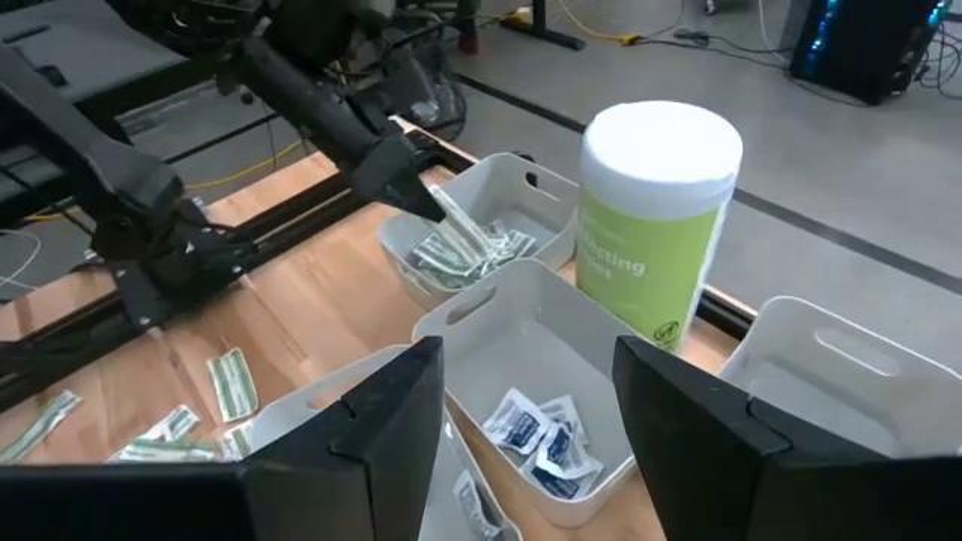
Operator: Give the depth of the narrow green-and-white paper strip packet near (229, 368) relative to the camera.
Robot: 49.2 centimeters.
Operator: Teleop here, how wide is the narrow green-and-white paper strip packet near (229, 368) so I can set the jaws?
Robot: 3.4 centimeters.
